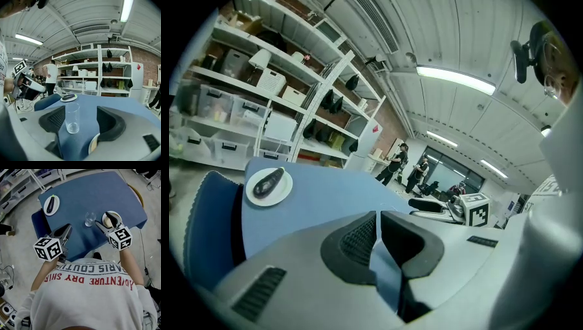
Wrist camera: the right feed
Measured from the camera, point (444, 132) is 312 centimetres away.
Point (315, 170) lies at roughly 42 centimetres from the camera.
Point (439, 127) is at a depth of 281 centimetres.
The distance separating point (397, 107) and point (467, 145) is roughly 291 centimetres.
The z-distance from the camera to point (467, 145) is 283 centimetres.
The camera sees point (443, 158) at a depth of 430 centimetres.
